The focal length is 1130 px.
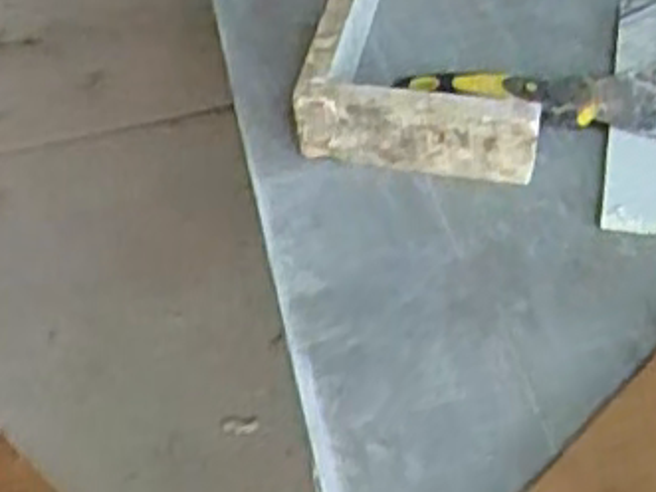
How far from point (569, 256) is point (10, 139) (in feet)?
4.38

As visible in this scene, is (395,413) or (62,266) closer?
(395,413)

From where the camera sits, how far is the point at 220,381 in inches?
57.01

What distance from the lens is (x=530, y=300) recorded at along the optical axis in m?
0.52

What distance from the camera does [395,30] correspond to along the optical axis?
0.67 m

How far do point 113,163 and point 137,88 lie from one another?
0.13 metres

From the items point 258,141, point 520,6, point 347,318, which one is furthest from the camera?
point 520,6

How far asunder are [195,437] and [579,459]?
1.01 meters

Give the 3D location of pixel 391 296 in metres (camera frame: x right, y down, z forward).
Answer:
(0.029, 0.023, 0.523)

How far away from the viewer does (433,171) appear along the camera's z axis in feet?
1.87

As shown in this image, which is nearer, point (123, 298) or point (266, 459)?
point (266, 459)

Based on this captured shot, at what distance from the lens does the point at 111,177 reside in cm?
167.2

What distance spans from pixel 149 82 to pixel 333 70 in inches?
46.84

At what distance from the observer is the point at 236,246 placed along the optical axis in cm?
156.3

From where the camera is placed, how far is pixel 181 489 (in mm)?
1394

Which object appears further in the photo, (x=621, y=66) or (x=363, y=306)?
(x=621, y=66)

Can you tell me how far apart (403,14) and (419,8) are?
0.035ft

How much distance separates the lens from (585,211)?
546 millimetres

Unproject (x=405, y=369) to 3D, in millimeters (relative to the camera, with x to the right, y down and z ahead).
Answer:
(34, 55, 500)

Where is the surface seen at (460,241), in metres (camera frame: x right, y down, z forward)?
(0.064, -0.002, 0.542)

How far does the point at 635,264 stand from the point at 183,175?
118.1cm

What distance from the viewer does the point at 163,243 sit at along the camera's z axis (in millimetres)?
1601

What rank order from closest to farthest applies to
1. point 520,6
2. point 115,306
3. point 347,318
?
1. point 347,318
2. point 520,6
3. point 115,306
